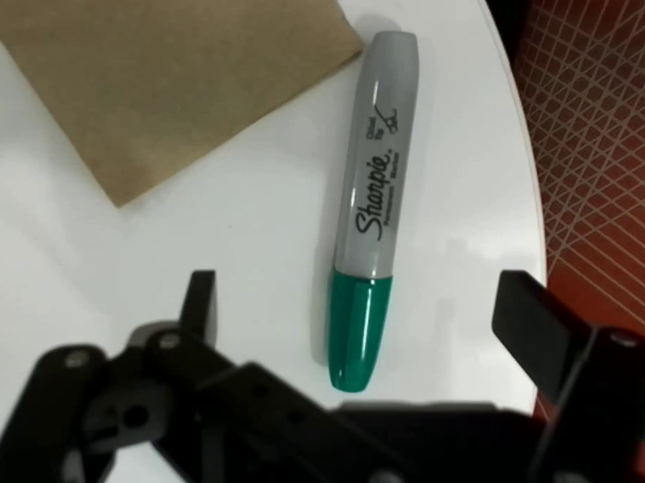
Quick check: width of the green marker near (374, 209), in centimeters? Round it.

2cm.

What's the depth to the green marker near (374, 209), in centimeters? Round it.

19cm.

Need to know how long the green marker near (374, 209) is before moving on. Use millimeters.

141mm.

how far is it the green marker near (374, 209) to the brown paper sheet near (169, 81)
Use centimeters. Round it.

9cm.

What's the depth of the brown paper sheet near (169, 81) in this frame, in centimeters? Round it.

19cm.

